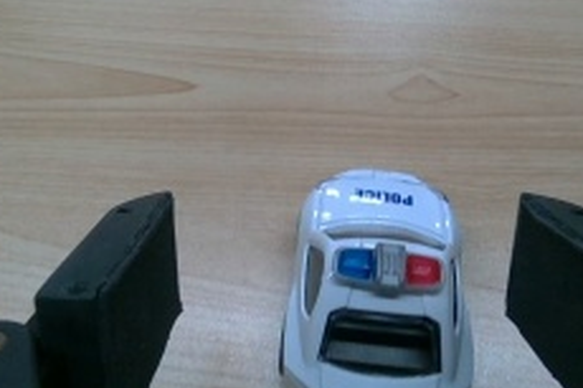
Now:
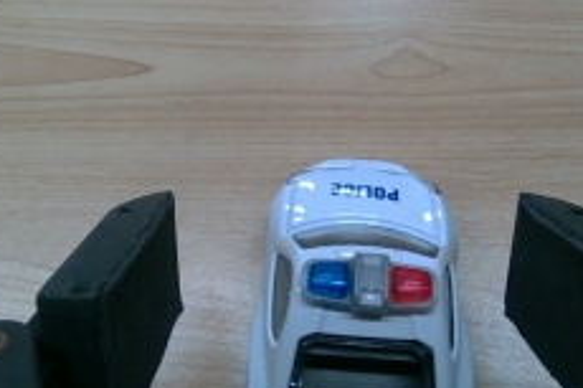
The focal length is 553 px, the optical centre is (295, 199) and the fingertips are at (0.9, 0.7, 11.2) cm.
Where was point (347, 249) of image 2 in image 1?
[369, 240]
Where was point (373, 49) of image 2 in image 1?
[391, 76]
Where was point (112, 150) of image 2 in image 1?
[160, 157]
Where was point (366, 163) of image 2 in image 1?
[384, 173]
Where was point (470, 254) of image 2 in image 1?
[472, 256]
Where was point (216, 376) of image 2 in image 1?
[250, 353]
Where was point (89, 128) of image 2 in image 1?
[140, 137]
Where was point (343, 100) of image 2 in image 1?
[364, 119]
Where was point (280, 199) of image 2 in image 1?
[310, 201]
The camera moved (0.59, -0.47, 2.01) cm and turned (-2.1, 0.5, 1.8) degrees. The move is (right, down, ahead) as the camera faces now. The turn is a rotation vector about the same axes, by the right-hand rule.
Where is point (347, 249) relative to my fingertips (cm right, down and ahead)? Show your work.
In image 1: (369, 240)
Lens distortion: small
Corrected for the turn = (369, 240) rotated by (2.1, -0.5, -1.8) degrees = (365, 217)
Parallax in y = 217 - 249 = -32 px
Pixels from centre = 217 - 199 = 18 px
Depth = (focal length * move down - pixels from centre * move ahead) / parallax = (553 * (-0.47) - 18 * 2.01) / (-32) = (-259.91 - 36.18) / (-32) = -296.09 / (-32) = 9.3 cm
Right of the camera = (x - centre x) * depth / focal length = (347 - 295) * 9.3 / 553 = 0.9 cm
Down from the camera = (y - centre y) * depth / focal length = (249 - 199) * 9.3 / 553 = 0.8 cm
From the fingertips = (right, down, depth) - fingertips = (0.9, 0.8, 9.3) - (0.9, 0.7, 11.2) = (0.0, 0.1, -1.9) cm
Between the fingers? yes
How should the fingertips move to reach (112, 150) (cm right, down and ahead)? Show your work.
In image 1: (160, 157)
Lens distortion: small
Corrected for the turn = (160, 157) rotated by (2.1, -0.5, -1.8) degrees = (153, 141)
Parallax in x = 153 - 112 = 41 px
Pixels from centre = 153 - 295 = -142 px
Depth = (focal length * move right - pixels from centre * move ahead) / parallax = (553 * 0.59 - (-142) * 2.01) / 41 = (326.27 - (-285.42)) / 41 = 611.69 / 41 = 14.9 cm
Right of the camera = (x - centre x) * depth / focal length = (112 - 295) * 14.9 / 553 = -4.9 cm
Down from the camera = (y - centre y) * depth / focal length = (150 - 199) * 14.9 / 553 = -1.3 cm
From the fingertips = (right, down, depth) - fingertips = (-4.9, -1.3, 14.9) - (0.9, 0.7, 11.2) = (-5.8, -2.0, 3.7) cm
Between the fingers? no
